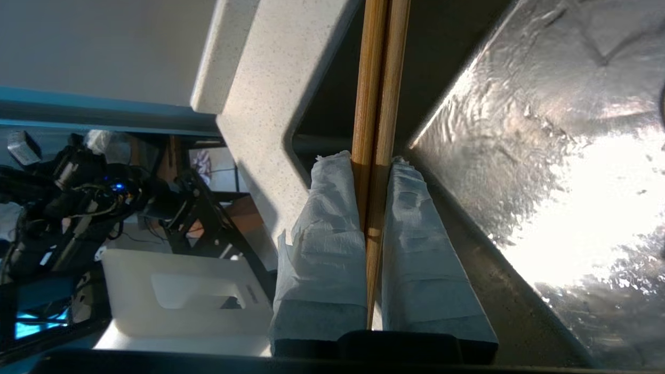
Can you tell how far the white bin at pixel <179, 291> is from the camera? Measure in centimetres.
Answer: Depth: 44.6 centimetres.
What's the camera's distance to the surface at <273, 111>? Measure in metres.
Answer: The camera is 0.408 metres from the surface at <273, 111>.
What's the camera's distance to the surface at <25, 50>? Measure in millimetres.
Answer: About 370 millimetres.
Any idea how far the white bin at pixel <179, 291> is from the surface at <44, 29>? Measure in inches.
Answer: They're about 13.1 inches apart.
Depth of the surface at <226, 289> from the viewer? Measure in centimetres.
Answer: The camera is 50.2 centimetres from the surface at <226, 289>.
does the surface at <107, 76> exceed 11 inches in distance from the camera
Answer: yes
